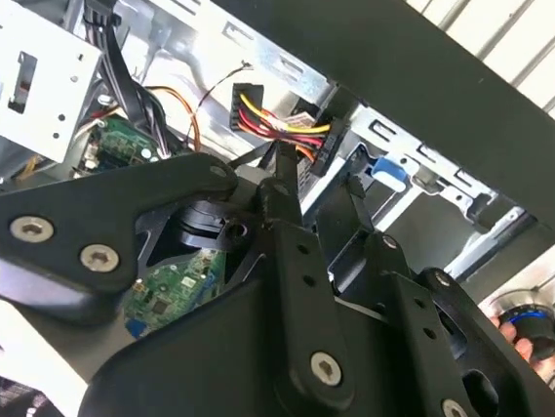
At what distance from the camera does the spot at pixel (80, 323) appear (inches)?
2.6

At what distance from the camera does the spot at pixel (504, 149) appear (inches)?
6.2

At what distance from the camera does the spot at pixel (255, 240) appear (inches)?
4.2

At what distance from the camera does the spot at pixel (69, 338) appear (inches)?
2.5

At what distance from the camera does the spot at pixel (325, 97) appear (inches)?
6.2

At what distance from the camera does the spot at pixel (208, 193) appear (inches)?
4.1

